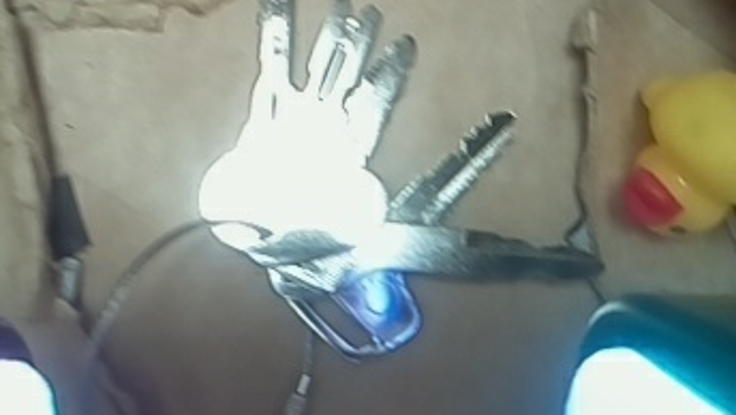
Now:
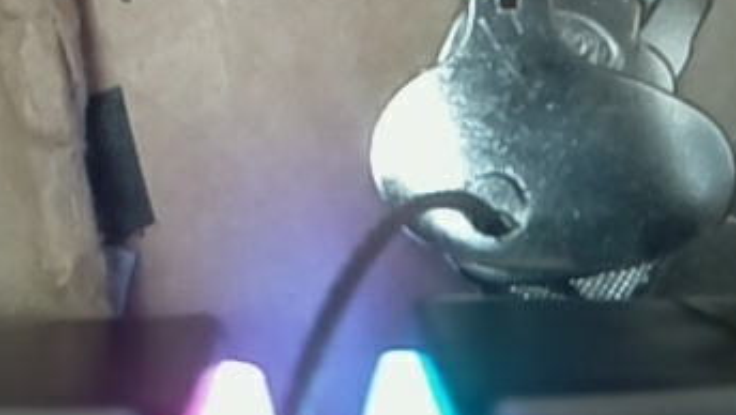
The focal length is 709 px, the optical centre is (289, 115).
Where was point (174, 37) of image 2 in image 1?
[97, 145]
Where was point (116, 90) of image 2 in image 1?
[66, 175]
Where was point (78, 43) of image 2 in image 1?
[43, 152]
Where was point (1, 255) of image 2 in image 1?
[10, 267]
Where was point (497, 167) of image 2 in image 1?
[264, 204]
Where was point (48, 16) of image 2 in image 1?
[26, 142]
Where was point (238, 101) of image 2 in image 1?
[133, 177]
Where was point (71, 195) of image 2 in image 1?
[46, 233]
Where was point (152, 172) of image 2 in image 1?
[89, 218]
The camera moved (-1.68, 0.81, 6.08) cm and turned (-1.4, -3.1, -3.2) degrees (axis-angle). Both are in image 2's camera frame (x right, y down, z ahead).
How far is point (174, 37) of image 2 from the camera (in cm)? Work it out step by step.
Match in image 1: (97, 145)
Lens distortion: small
Without the rotation = (97, 145) rotated by (1.4, 3.1, 3.2) degrees = (137, 118)
Disparity in y = 118 - 37 = 81 px
Pixels from centre = 118 - 115 = 3 px
Depth = (focal length * move down - pixels from centre * move ahead) / disparity = (709 * 0.81 - 3 * 6.08) / 81 = (574.29 - 18.24) / 81 = 556.05 / 81 = 6.9 cm
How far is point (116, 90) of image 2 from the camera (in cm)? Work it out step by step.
Match in image 1: (66, 175)
Lens distortion: small
Without the rotation = (66, 175) rotated by (1.4, 3.1, 3.2) degrees = (105, 146)
Disparity in y = 146 - 90 = 56 px
Pixels from centre = 146 - 115 = 31 px
Depth = (focal length * move down - pixels from centre * move ahead) / disparity = (709 * 0.81 - 31 * 6.08) / 56 = (574.29 - 188.48) / 56 = 385.81 / 56 = 6.9 cm
